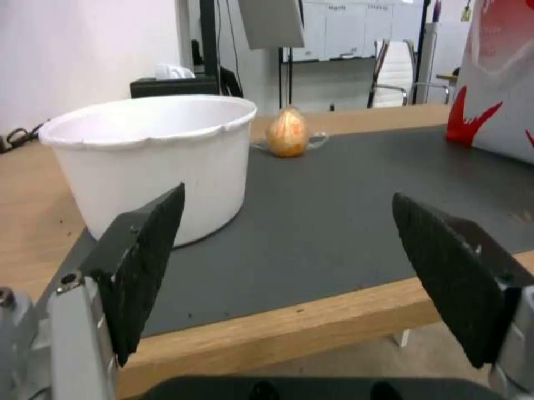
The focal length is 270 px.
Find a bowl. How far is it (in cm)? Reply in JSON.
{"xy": [151, 150], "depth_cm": 22.3}
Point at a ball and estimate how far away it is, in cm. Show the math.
Position in the image: (287, 133)
Edges: (266, 136), (307, 129)
Span in pixels = √((307 − 266)² + (136 − 129)²) = 42 px
Real span ≈ 7.5 cm
Distance from the camera = focal length × real span / span in pixels = 270 × 7.5 / 42 = 48.2 cm
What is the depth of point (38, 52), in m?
0.668
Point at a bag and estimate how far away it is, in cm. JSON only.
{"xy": [495, 83], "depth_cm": 43.4}
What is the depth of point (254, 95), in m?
3.009
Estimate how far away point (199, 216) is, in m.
0.269
